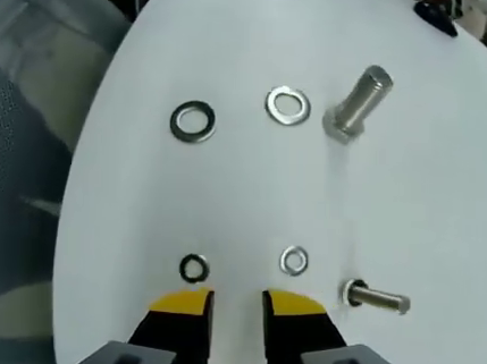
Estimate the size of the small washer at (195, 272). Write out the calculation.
Actual size ≈ 1.9 cm
Edges: (190, 254), (198, 283)
Size in pixels = √((198 − 190)² + (283 − 254)²) = 30 px
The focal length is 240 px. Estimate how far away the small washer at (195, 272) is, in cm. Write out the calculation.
Distance from the camera = focal length × actual size / size in pixels = 240 × 1.9 / 30 = 15.2 cm
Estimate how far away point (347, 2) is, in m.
0.217
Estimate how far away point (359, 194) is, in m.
0.152
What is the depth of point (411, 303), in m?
0.128
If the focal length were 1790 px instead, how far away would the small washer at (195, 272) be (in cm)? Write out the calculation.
Distance from the camera = focal length × actual size / size in pixels = 1790 × 1.9 / 30 = 113.4 cm
